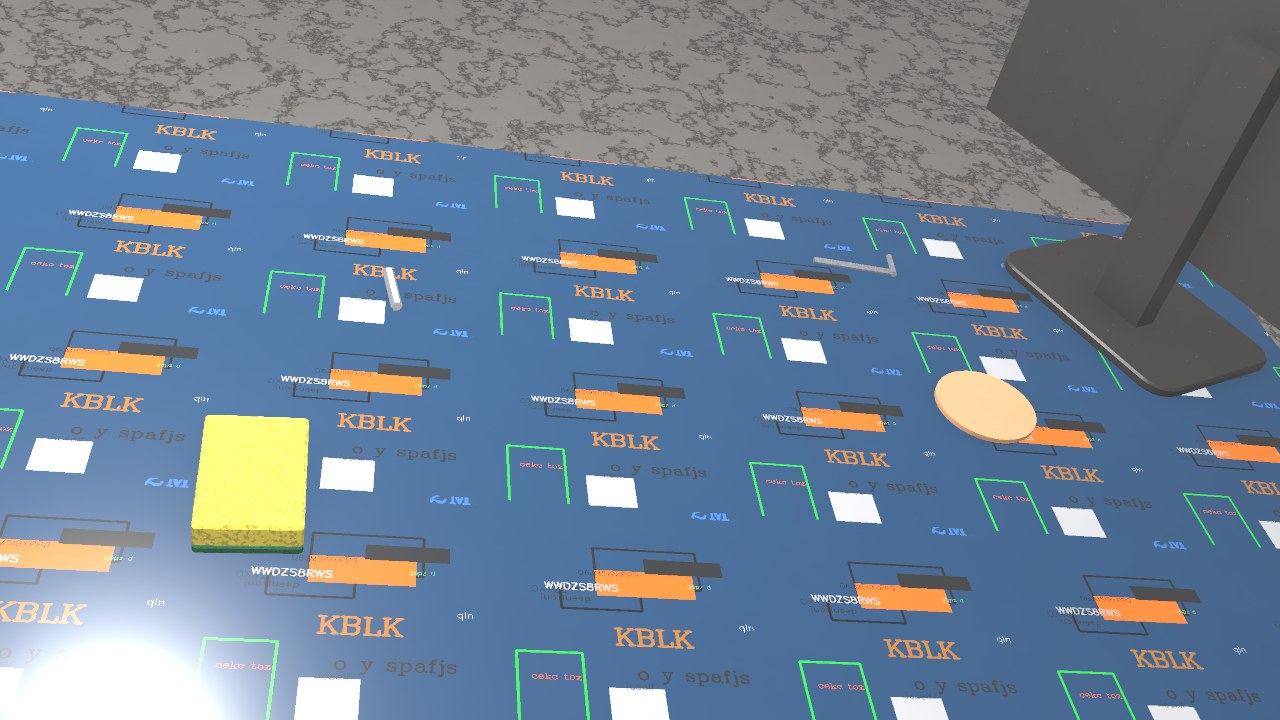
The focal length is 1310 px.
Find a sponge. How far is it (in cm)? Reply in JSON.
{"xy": [251, 485], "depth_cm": 83.3}
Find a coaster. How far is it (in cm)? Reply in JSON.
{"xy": [985, 407], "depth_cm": 109.1}
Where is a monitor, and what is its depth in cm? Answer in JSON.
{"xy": [1165, 161], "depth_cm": 116.5}
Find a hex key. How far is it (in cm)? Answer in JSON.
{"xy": [859, 266], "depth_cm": 122.2}
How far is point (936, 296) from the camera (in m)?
1.22
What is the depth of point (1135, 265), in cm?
121.2
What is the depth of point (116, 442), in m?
0.87
